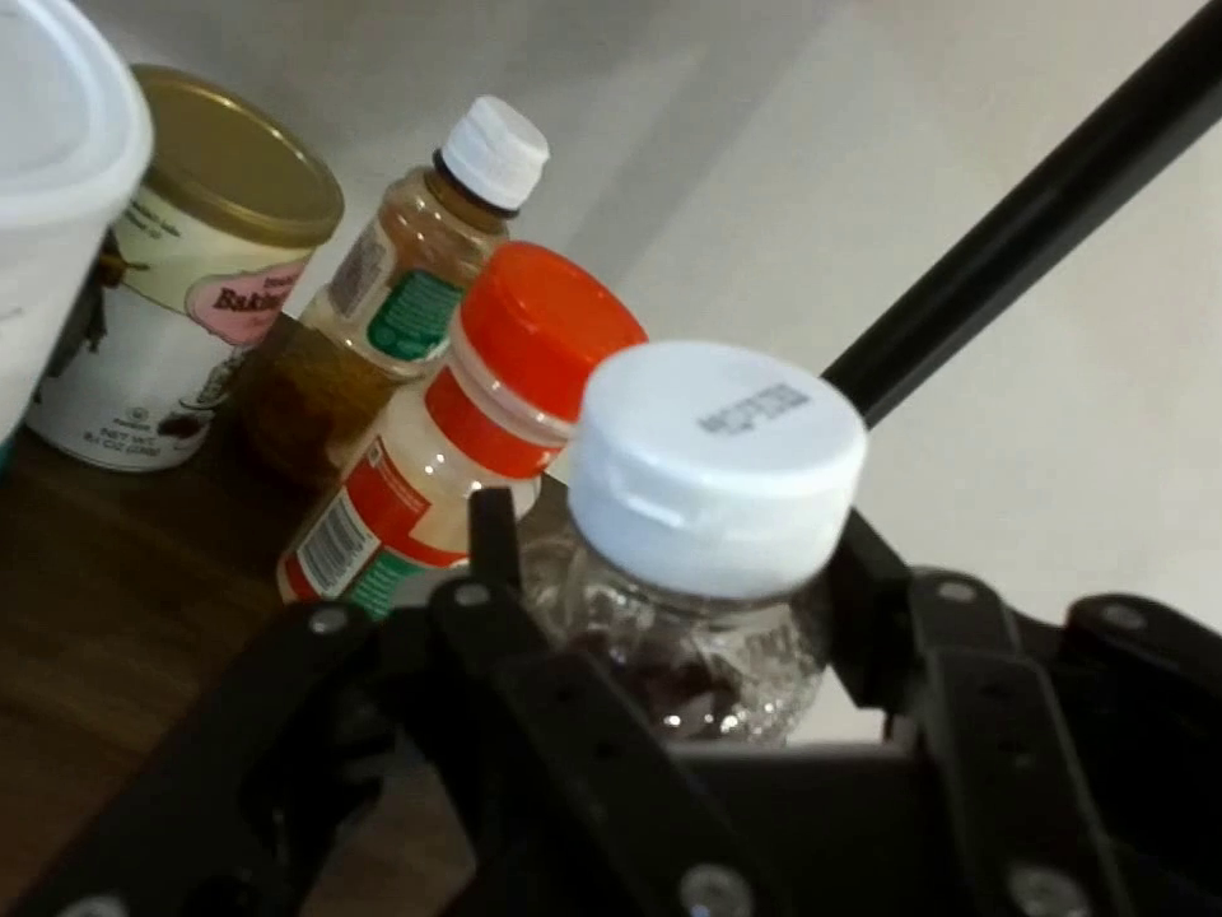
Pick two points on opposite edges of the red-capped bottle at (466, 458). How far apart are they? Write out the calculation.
True span ≈ 5.1 cm
Edge pixels: (386, 403), (533, 505)
Apparent span = √((533 − 386)² + (505 − 403)²) = 179 px
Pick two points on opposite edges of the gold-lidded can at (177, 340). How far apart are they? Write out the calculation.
True span ≈ 11.7 cm
Edge pixels: (138, 472), (248, 106)
Apparent span = √((248 − 138)² + (472 − 106)²) = 382 px
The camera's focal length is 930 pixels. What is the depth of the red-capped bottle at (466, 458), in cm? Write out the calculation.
Distance = focal length × true span / apparent span = 930 × 5.1 / 179 = 26.5 cm
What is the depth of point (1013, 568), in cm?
57.6
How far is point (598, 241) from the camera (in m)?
0.495
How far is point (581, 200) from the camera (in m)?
0.483
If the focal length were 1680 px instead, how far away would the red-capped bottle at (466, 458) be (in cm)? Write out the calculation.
Distance = focal length × true span / apparent span = 1680 × 5.1 / 179 = 47.9 cm
